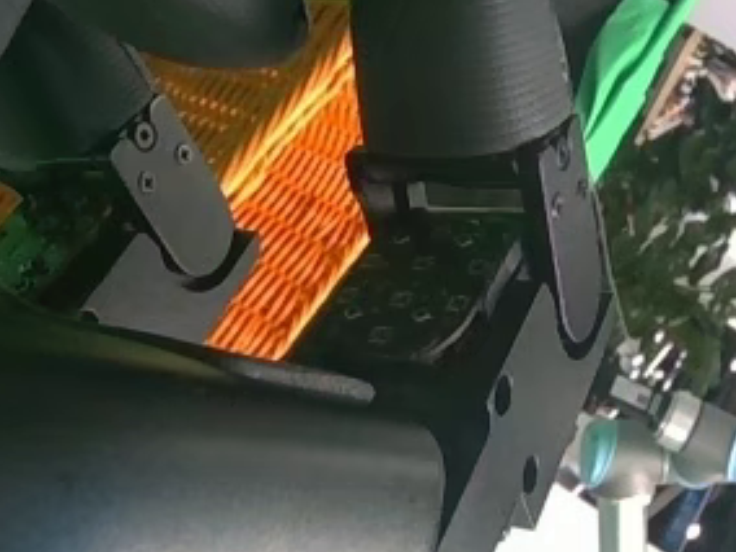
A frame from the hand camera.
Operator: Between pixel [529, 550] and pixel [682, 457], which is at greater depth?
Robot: My answer is pixel [529, 550].
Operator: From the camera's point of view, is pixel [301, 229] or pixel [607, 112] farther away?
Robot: I'd go with pixel [607, 112].
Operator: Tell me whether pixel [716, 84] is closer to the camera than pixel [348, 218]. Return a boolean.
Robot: False
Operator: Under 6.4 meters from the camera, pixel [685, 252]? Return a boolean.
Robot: True
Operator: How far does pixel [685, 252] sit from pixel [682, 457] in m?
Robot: Roughly 3.35 meters.
